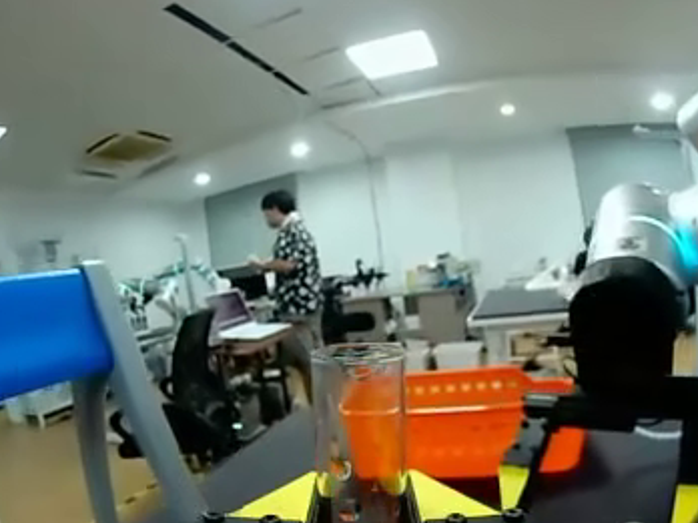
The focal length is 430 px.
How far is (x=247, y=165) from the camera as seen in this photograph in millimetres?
5158

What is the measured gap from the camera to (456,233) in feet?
16.89

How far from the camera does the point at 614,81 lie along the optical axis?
3.25 meters

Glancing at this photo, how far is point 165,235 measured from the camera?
18.948 ft

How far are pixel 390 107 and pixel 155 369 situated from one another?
405.2cm

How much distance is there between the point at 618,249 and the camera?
0.29 meters

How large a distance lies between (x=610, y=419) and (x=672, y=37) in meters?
3.82

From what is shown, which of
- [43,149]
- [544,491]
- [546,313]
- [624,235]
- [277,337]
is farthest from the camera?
[43,149]

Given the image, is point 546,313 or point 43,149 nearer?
point 546,313

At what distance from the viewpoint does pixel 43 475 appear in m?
2.03

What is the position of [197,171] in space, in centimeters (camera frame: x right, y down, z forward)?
(-184.1, -114.1, 492.7)

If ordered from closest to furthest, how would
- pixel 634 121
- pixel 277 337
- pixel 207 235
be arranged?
pixel 277 337
pixel 634 121
pixel 207 235

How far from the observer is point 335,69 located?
10.506 feet

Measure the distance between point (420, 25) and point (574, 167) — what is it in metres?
3.19

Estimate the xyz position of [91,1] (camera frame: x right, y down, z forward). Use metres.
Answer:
(-1.346, -1.435, 1.635)

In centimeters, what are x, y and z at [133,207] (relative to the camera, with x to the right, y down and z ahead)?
(-290.6, -80.6, 523.8)

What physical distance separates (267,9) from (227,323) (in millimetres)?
1889

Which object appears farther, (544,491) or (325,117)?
(325,117)

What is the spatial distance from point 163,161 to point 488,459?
4863 mm

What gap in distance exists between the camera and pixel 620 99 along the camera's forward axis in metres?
3.68

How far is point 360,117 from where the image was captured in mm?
4152

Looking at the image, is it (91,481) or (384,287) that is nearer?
(91,481)

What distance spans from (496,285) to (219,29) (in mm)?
4152
